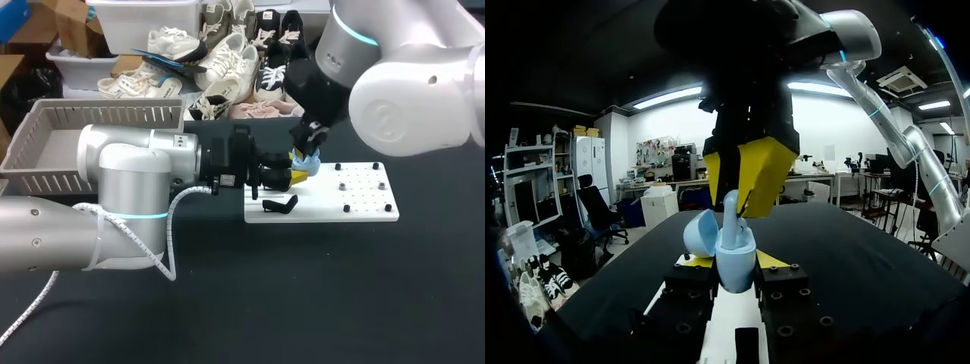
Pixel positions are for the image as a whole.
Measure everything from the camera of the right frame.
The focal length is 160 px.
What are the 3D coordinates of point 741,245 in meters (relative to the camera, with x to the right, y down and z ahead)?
(0.002, 0.031, 0.088)

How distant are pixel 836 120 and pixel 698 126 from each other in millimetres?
2941

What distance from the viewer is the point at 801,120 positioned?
283.3 centimetres

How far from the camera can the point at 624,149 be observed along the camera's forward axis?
301.8 centimetres

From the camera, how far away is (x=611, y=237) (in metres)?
1.921

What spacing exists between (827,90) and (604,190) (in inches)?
203.49

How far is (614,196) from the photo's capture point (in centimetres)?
265.7

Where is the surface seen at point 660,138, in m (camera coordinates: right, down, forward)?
(-1.693, -1.123, 3.047)

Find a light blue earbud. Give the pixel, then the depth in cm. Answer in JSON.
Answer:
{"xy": [730, 215], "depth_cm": 8.2}

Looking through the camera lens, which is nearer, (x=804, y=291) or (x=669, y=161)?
(x=804, y=291)

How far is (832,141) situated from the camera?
2.818m

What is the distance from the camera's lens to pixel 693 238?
9.0 cm

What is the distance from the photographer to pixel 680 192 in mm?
2801

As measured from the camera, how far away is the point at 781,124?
0.229ft

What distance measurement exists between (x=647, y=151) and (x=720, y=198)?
375.2 cm

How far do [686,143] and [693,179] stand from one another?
93.9 centimetres

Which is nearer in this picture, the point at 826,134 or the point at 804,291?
the point at 804,291

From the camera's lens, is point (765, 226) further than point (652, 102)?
No
